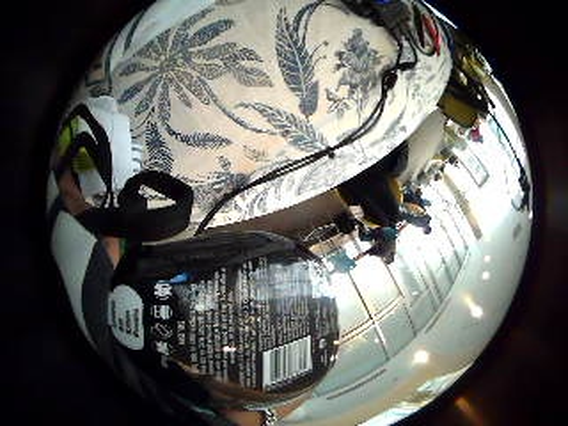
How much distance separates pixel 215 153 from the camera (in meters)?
0.120

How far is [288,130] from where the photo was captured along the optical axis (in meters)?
0.131

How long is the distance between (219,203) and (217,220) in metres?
0.049

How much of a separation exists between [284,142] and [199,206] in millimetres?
141

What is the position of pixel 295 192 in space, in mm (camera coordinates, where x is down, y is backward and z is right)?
(-21, -228, 12)

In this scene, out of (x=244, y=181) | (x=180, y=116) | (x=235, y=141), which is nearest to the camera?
(x=180, y=116)

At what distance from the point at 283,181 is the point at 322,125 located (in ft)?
0.307

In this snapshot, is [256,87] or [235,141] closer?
[256,87]

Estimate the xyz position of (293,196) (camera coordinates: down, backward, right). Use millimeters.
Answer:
(-16, -236, 10)

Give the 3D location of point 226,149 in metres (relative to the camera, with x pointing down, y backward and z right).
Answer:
(-0.056, -0.122, -0.063)

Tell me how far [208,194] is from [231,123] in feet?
0.310

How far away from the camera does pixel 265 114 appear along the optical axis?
109 mm

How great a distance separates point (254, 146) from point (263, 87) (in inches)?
2.33

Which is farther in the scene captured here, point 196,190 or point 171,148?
point 196,190

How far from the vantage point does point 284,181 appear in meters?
0.196

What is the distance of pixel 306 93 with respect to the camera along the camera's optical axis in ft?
0.335

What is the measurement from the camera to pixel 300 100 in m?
0.107

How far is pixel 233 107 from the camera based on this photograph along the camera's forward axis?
0.093 m

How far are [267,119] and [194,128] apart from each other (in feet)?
0.221

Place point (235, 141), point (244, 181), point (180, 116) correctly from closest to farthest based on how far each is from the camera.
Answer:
point (180, 116)
point (235, 141)
point (244, 181)

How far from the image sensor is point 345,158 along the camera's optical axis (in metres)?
0.206

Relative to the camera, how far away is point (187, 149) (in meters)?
0.102

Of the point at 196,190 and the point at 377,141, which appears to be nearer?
the point at 196,190
